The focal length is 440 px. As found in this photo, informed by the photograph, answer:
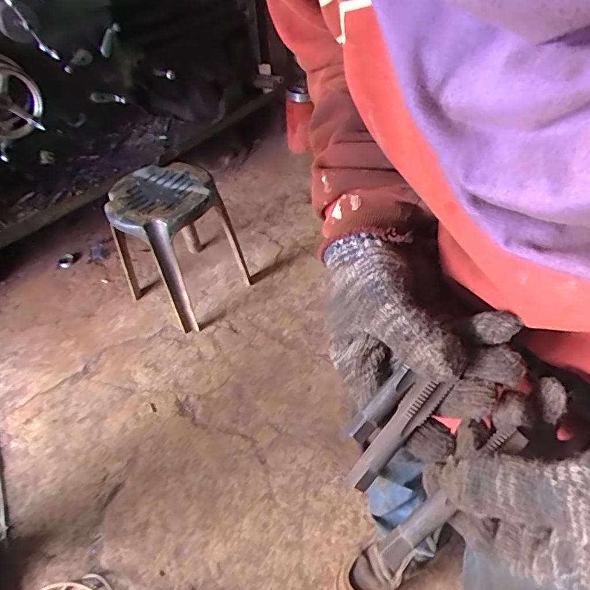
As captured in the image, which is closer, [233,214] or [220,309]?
[220,309]

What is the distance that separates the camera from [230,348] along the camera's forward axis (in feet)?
4.54

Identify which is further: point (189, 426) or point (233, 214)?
point (233, 214)

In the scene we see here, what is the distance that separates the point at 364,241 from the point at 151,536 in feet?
3.30

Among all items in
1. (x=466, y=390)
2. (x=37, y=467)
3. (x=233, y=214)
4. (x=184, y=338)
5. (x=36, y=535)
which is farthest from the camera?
(x=233, y=214)

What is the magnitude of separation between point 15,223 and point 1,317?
0.993 feet

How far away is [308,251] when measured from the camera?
1.67m

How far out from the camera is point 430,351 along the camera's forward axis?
262 millimetres

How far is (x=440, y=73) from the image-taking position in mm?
183

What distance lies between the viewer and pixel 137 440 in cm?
119.0

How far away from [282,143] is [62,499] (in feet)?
5.47

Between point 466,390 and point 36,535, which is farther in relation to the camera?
point 36,535

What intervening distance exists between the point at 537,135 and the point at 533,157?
1.1 centimetres

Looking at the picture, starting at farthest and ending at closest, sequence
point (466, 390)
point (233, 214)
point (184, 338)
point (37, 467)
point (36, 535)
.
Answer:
point (233, 214) → point (184, 338) → point (37, 467) → point (36, 535) → point (466, 390)

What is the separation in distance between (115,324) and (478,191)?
56.23 inches

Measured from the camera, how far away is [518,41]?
0.540 ft

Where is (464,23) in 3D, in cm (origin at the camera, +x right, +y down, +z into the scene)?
(6.6, -10.5, 17.2)

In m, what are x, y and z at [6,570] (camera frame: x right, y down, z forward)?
(-0.613, 0.585, 0.944)

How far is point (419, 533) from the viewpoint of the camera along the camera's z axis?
0.26 meters

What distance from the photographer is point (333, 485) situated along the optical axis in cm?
109.4

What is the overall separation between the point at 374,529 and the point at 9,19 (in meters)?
1.50

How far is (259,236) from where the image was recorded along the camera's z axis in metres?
1.74

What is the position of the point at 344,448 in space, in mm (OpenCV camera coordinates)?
(130, 402, 1160)
